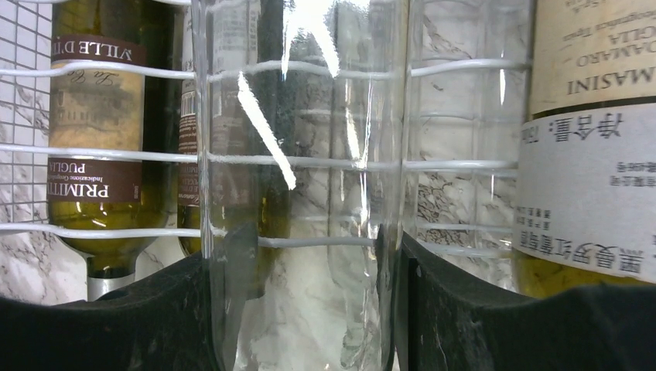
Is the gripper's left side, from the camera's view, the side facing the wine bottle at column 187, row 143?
yes
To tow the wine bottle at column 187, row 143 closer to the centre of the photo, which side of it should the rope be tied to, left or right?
right
